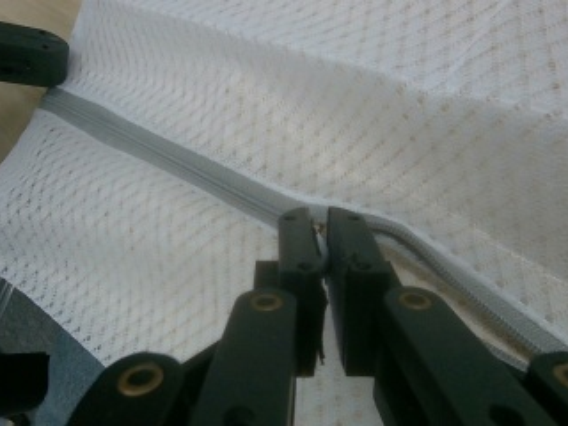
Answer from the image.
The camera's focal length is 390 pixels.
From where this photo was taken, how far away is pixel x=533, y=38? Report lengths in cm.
12.0 cm
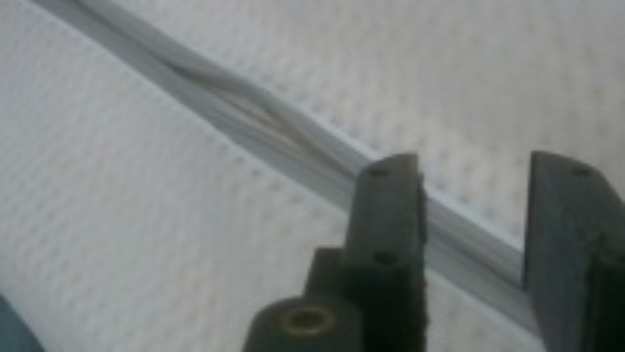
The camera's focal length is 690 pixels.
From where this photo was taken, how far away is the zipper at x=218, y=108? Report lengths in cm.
20.5 cm
